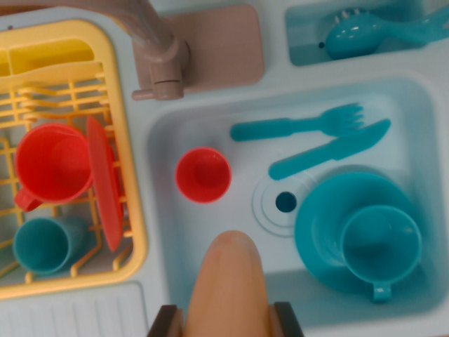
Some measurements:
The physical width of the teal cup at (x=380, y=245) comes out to two inches.
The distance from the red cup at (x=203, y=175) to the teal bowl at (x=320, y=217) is four inches.
